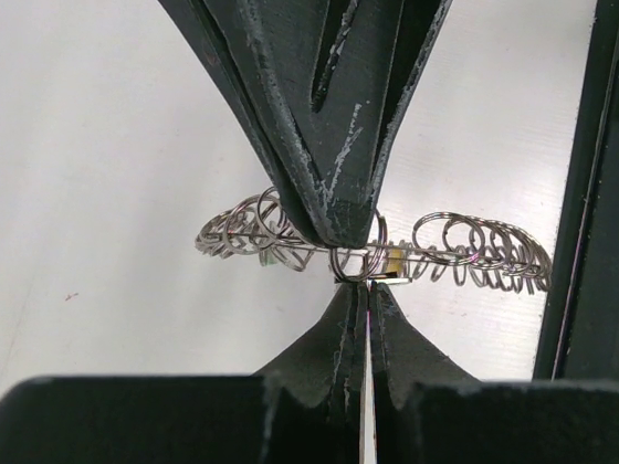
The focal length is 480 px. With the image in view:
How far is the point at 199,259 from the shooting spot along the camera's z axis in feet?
1.443

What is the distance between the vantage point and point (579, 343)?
39.7cm

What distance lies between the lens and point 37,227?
1.523 ft

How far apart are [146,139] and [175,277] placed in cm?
13.0

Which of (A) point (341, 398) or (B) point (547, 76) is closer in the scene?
(A) point (341, 398)

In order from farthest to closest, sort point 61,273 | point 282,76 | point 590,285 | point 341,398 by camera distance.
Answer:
point 61,273 > point 590,285 > point 282,76 > point 341,398

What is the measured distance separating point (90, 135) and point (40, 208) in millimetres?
79

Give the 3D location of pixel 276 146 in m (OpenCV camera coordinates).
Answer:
(-0.007, -0.020, 0.117)

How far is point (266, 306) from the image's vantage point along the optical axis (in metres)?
0.429

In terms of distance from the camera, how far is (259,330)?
1.402ft

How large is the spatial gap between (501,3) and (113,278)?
0.442 meters

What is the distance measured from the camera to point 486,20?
441 mm

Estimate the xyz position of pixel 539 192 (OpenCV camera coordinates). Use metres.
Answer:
(0.210, -0.036, 0.414)

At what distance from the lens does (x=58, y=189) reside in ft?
1.532

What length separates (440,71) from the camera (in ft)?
1.442

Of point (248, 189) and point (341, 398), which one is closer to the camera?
point (341, 398)

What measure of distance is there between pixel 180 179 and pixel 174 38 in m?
0.138

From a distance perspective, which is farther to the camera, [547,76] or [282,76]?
[547,76]

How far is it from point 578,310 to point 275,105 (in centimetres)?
39.5

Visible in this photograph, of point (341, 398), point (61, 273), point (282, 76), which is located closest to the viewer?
point (341, 398)

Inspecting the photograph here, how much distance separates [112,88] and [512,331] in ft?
1.406

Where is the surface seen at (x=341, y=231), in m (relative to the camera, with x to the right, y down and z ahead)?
(0.008, 0.000, 0.123)

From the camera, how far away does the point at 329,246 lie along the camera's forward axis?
0.416 ft
